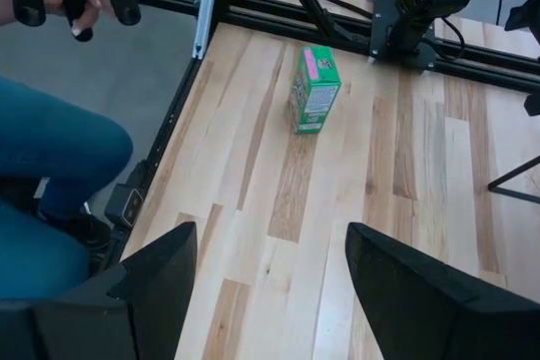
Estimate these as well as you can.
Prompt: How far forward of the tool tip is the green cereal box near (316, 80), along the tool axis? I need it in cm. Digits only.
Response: 36.7

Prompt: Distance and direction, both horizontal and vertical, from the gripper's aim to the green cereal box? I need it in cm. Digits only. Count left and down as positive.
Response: [-8.7, -3.0]

